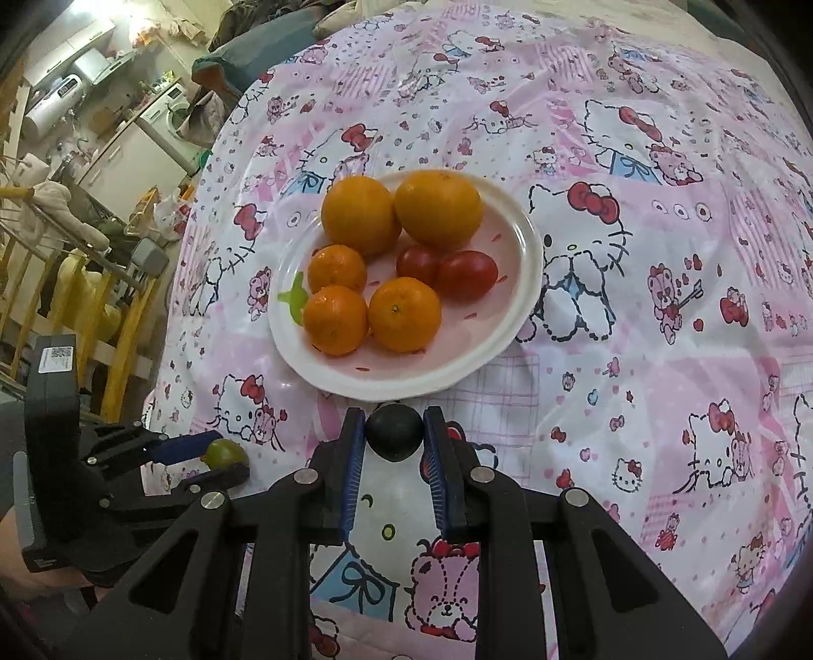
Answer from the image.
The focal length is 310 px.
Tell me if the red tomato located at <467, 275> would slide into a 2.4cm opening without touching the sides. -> no
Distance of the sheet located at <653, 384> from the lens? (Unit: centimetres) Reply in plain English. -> Approximately 13.5cm.
